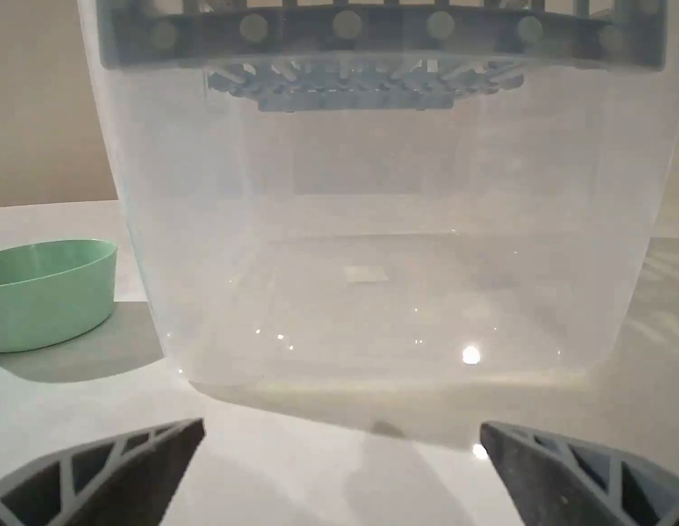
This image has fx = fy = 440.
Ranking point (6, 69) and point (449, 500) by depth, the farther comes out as point (6, 69).
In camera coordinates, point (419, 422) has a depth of 18 cm.
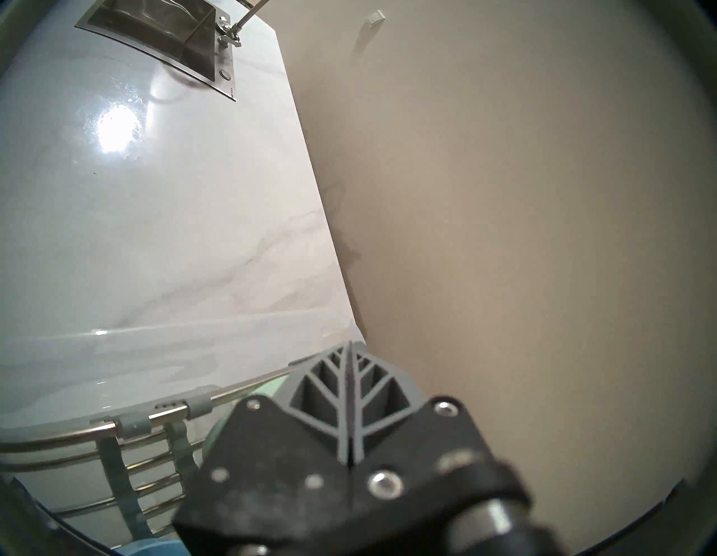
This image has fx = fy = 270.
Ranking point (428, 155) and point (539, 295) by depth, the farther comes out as point (428, 155).
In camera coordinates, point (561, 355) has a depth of 68 cm.
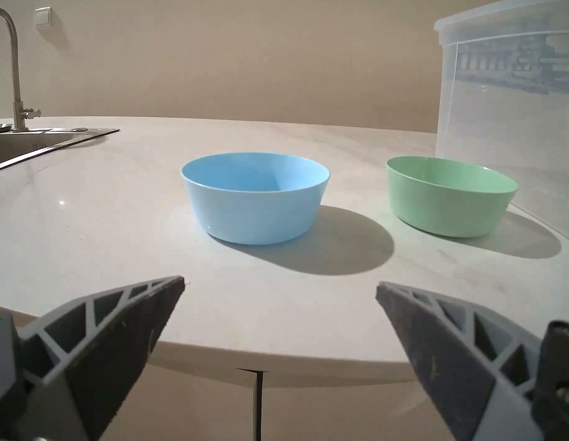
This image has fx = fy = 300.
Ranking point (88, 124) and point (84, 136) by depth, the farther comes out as point (88, 124).
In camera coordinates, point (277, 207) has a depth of 20 cm.
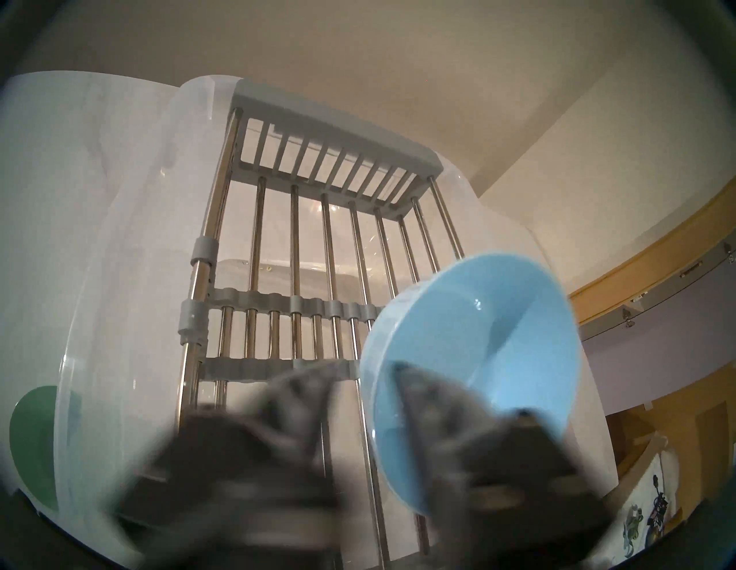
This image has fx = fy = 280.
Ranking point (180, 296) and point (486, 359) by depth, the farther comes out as point (180, 296).
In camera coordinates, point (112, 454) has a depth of 20 cm.
